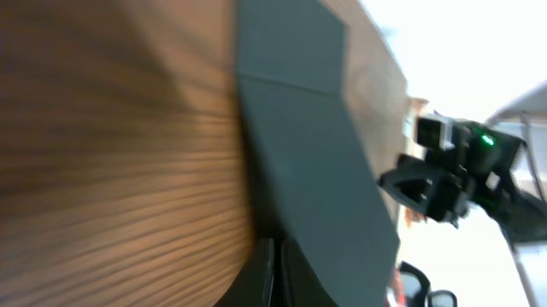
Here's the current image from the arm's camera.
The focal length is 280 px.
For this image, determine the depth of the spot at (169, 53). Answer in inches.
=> roughly 4.7 in
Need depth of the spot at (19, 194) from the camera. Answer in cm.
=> roughly 8.0 cm
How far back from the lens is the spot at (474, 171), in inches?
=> roughly 14.9 in
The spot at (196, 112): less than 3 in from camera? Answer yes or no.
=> no
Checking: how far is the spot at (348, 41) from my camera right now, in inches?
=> roughly 12.9 in
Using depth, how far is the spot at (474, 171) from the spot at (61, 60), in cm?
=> roughly 45.3 cm
